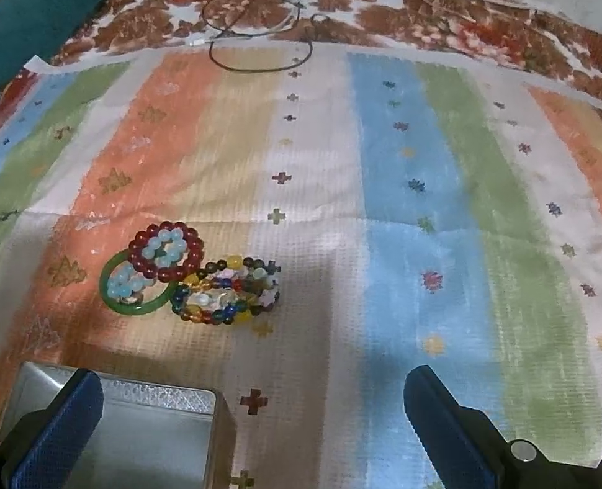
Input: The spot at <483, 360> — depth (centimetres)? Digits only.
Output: 27.2
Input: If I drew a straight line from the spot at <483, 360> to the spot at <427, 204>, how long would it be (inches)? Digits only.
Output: 6.5
